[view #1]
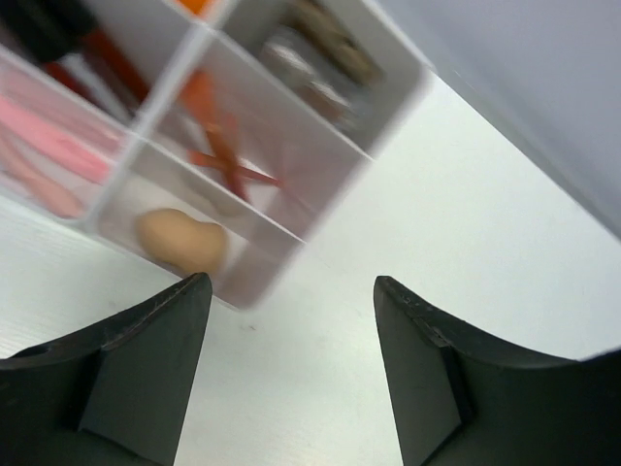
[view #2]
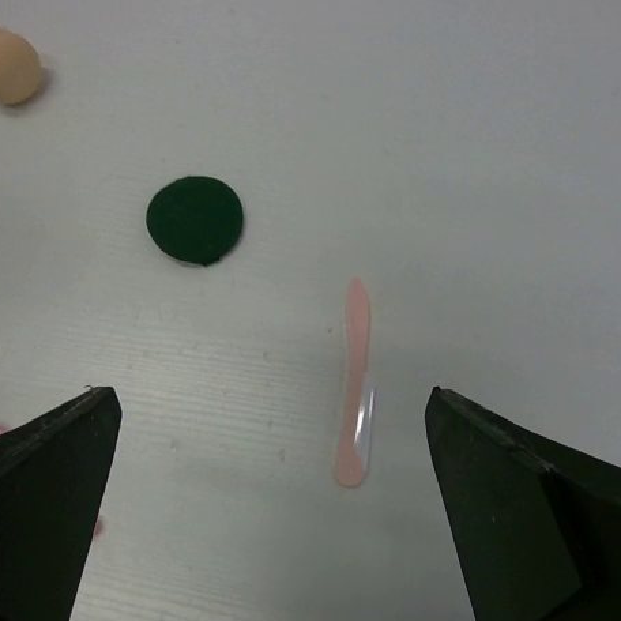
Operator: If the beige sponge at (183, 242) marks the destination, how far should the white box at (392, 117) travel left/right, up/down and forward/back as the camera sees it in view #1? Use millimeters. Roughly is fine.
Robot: left by 117, down by 63, forward by 37
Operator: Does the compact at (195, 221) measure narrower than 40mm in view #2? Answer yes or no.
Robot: No
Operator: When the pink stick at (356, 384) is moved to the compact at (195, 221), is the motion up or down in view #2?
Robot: up
